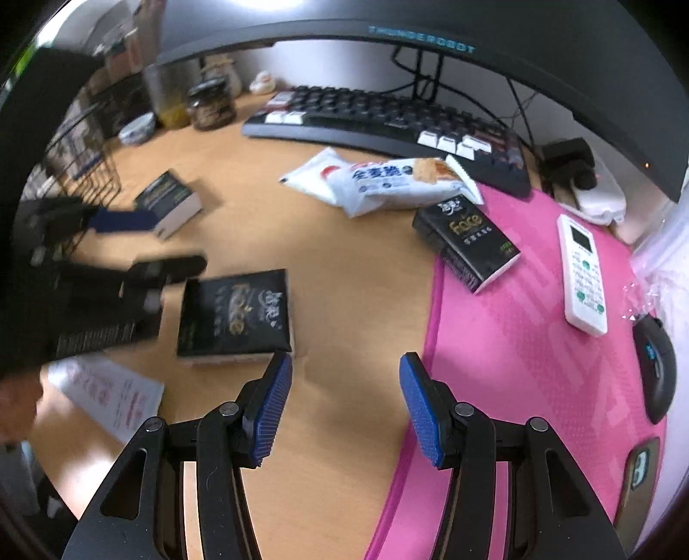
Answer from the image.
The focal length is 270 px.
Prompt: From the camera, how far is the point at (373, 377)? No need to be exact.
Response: Approximately 13 cm.

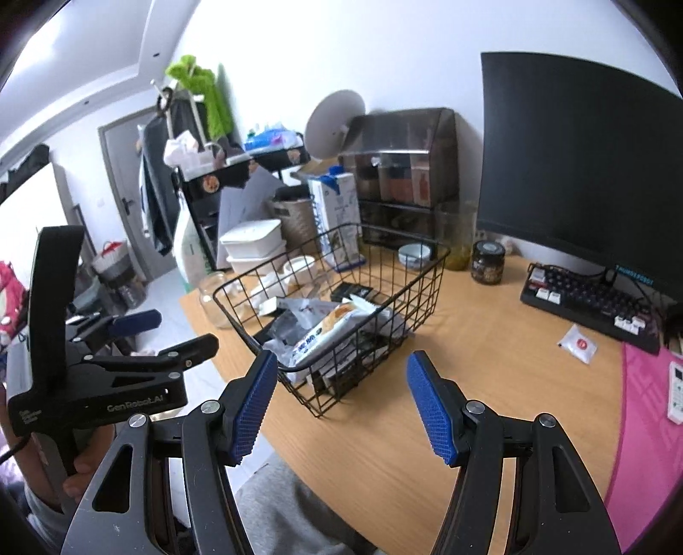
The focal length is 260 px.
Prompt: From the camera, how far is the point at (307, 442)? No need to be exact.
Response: Approximately 26 cm.

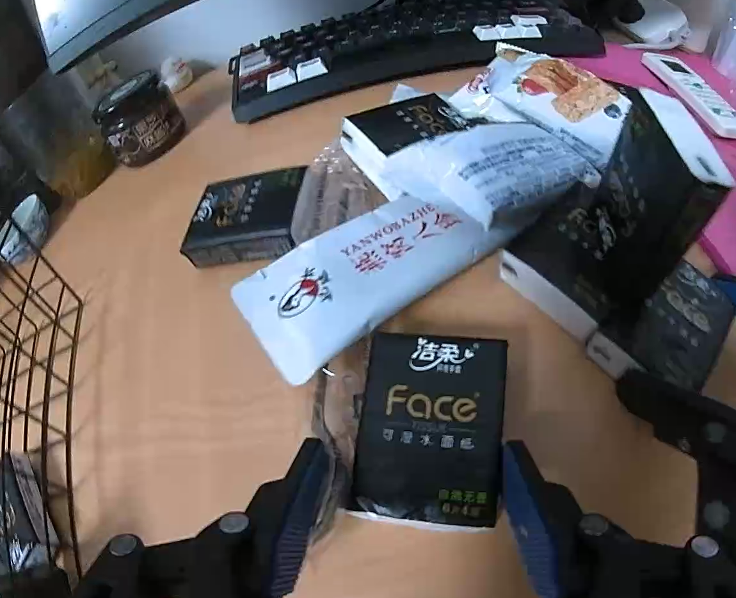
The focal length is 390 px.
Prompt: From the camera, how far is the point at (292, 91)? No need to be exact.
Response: Approximately 25 cm.

